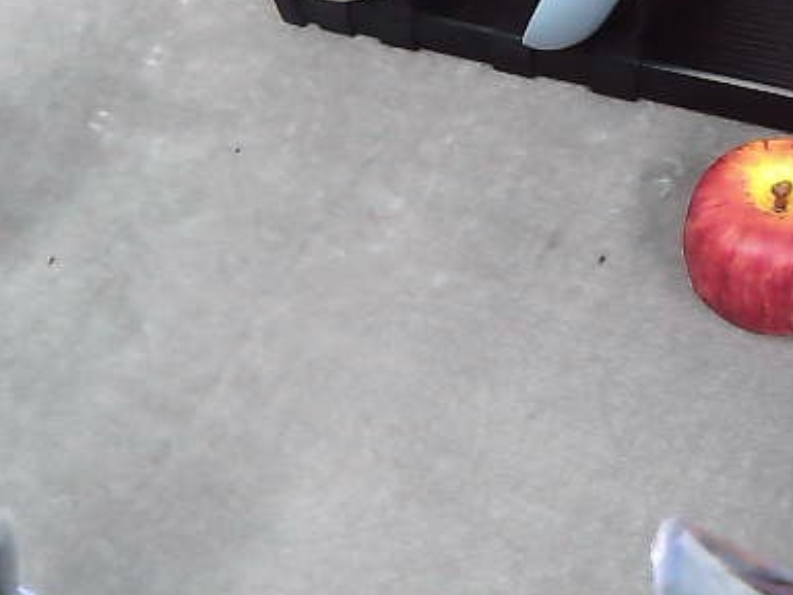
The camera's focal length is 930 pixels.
### hmm, the apple located at <785, 215>... left of my hand or right?
(A) right
(B) left
(A) right

### How far should the end effector advance along its axis to be level with the apple located at <785, 215>?
(A) 0.475 meters
(B) 0.104 meters
(C) 0.222 meters
(C) 0.222 meters

